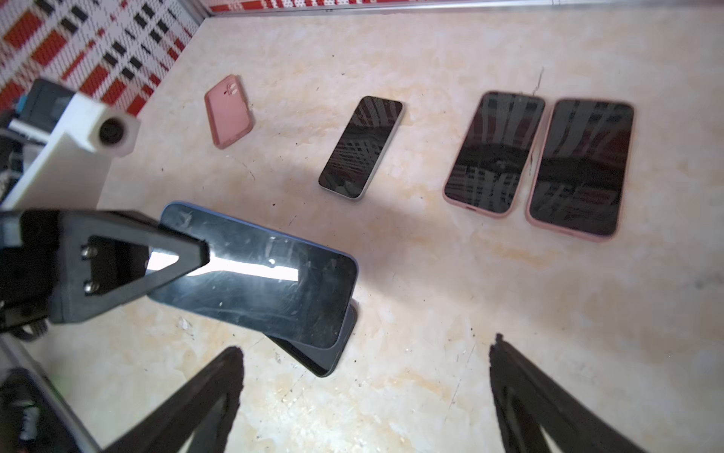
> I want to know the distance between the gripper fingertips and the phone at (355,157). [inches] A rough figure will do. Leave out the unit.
11
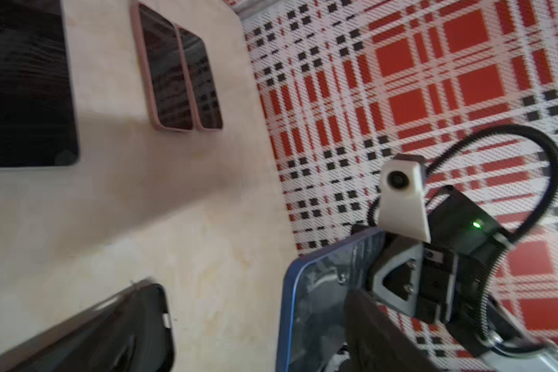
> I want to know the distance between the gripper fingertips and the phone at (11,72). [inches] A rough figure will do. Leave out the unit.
8
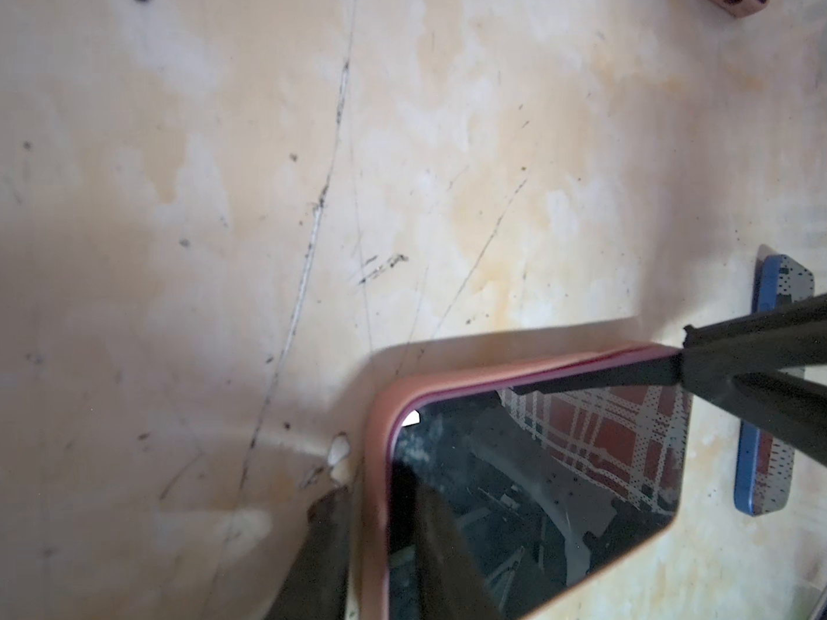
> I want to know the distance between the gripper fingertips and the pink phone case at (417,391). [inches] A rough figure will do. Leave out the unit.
1
